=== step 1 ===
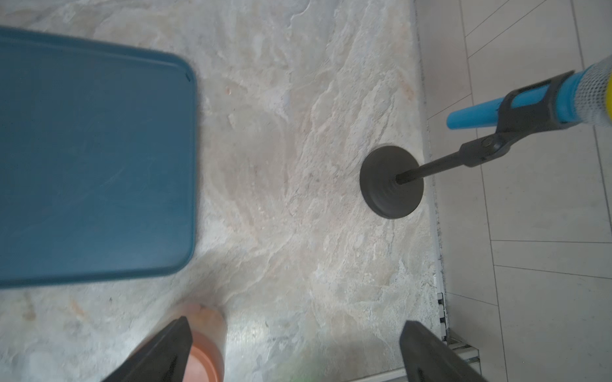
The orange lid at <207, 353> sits 18.7 centimetres from the camera.
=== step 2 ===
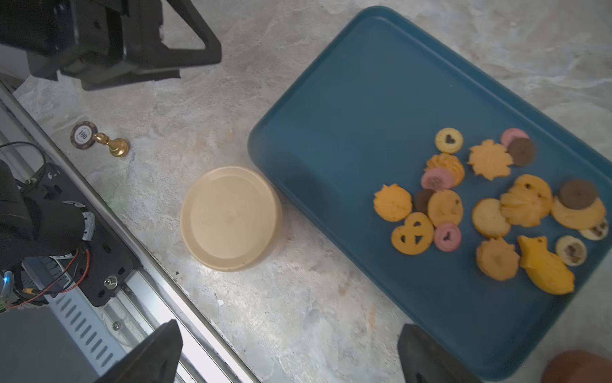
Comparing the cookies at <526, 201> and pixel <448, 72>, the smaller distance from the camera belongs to the cookies at <526, 201>.
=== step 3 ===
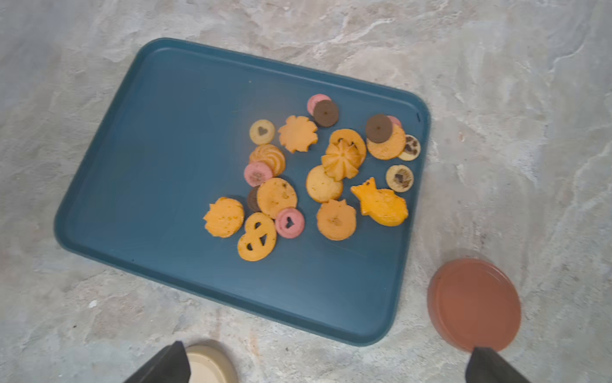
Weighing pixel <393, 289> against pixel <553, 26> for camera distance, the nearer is pixel <393, 289>.
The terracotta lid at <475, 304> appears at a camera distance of 27.3 centimetres.
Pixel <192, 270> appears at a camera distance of 32.5 centimetres.
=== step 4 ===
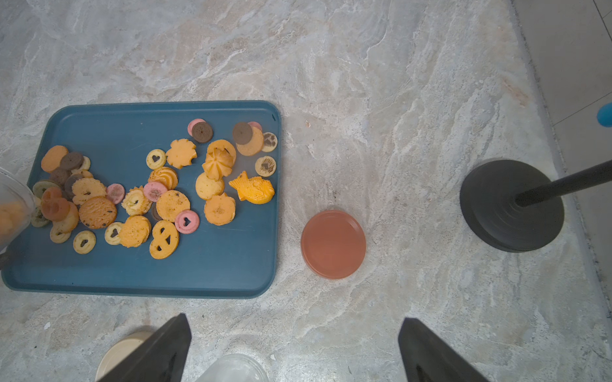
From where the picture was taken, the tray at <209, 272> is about 28.5 centimetres away.
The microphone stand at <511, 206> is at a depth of 29.5 centimetres.
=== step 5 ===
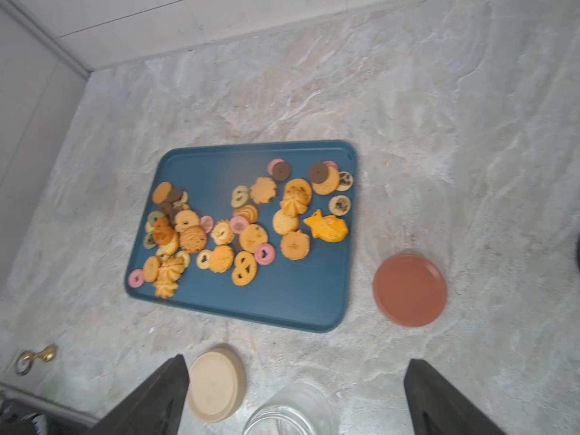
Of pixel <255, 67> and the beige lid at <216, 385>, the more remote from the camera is pixel <255, 67>.
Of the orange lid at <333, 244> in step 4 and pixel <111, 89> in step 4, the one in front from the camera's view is the orange lid at <333, 244> in step 4.
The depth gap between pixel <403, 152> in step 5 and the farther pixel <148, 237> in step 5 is 8.4 centimetres.
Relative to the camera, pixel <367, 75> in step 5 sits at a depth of 43.2 centimetres.
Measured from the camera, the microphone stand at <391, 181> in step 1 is 36.9 centimetres away.
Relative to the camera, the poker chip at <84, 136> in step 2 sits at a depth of 31.4 centimetres.
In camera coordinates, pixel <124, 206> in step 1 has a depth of 26.1 centimetres.
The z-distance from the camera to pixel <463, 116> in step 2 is 30.9 centimetres.
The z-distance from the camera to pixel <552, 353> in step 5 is 24.7 centimetres.
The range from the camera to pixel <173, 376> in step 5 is 8.2 centimetres.
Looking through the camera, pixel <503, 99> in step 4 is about 36.1 centimetres away.
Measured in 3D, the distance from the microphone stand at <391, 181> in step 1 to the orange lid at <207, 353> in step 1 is 32.7 centimetres.
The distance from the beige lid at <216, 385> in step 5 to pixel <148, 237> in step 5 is 27.0 centimetres.
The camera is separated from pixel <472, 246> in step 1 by 36.5 centimetres.
